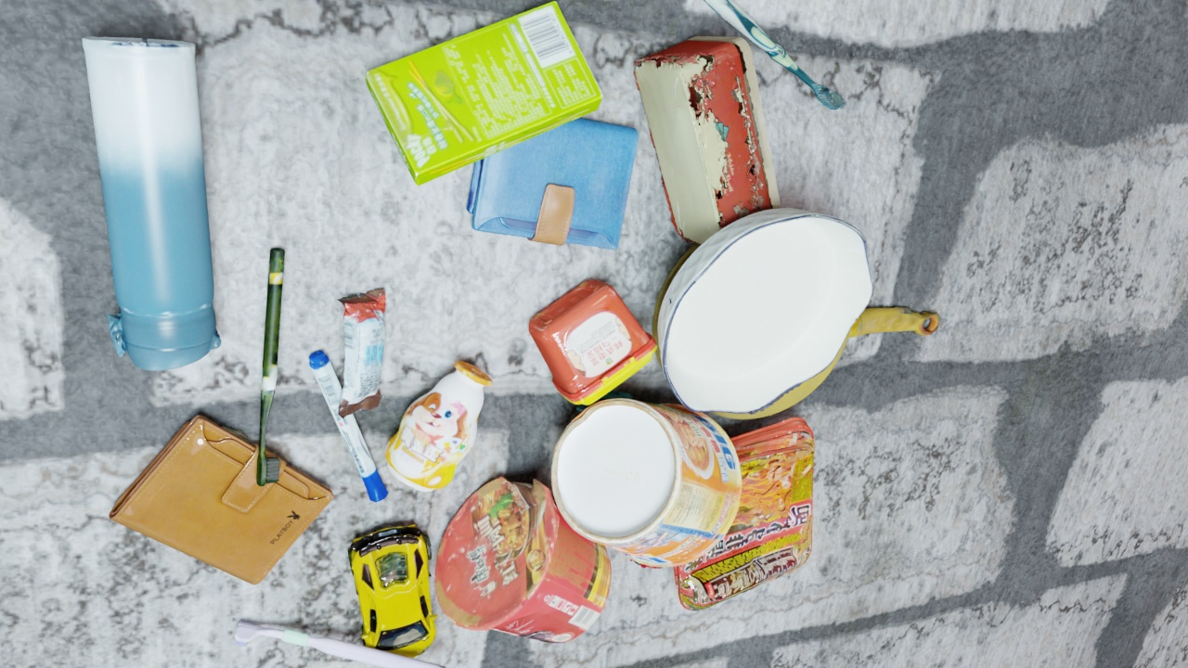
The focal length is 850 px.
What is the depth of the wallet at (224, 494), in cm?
68.1
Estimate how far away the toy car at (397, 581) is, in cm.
76.9
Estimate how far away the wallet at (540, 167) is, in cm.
69.5
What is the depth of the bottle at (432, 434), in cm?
71.5
